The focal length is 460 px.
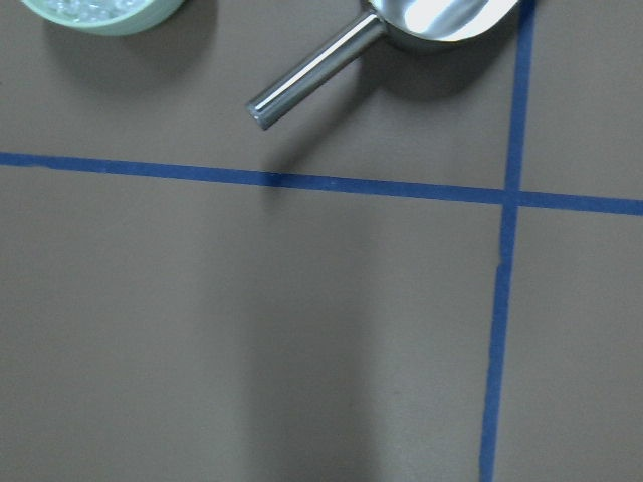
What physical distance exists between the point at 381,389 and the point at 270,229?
0.438 feet

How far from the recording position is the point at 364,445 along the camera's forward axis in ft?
1.044

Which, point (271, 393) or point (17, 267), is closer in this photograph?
point (271, 393)

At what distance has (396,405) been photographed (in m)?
0.315

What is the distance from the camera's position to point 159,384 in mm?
337

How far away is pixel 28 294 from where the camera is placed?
351 millimetres

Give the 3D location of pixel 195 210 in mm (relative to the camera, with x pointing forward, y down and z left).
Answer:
(333, -21, 91)

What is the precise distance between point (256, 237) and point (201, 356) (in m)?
0.095

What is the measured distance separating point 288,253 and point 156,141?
0.127 m

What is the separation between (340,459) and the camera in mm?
320

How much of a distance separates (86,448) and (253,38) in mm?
324

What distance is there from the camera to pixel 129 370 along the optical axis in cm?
34.0

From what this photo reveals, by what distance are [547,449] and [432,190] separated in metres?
0.186

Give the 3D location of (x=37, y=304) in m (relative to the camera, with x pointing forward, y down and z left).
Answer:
(0.350, 0.049, 0.215)

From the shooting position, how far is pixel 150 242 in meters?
0.338

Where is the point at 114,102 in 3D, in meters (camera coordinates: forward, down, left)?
(0.341, -0.100, 0.153)

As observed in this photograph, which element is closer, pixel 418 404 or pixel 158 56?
pixel 418 404

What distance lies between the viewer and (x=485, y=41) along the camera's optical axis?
307 millimetres

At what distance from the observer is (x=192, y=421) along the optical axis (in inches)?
13.16

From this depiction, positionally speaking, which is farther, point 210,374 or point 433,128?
point 210,374

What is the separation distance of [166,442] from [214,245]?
0.148 metres
